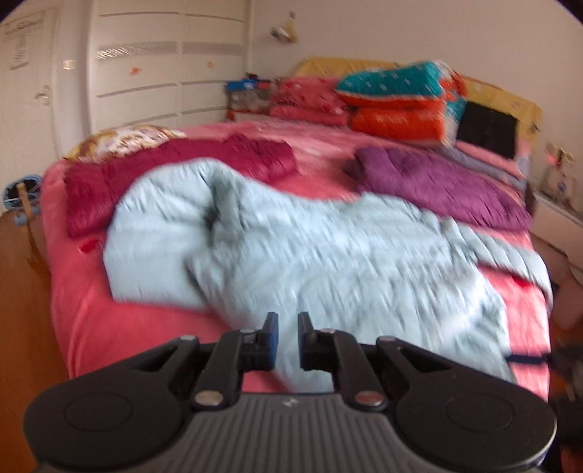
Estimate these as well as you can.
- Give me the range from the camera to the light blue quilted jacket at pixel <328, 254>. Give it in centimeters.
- ~24.4 centimeters
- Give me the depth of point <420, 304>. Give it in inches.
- ~7.9 inches
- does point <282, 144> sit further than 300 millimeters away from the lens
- yes
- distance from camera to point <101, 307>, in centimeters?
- ~25.1 centimeters
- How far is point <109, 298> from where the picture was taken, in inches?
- ~10.4 inches
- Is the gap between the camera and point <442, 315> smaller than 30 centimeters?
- yes
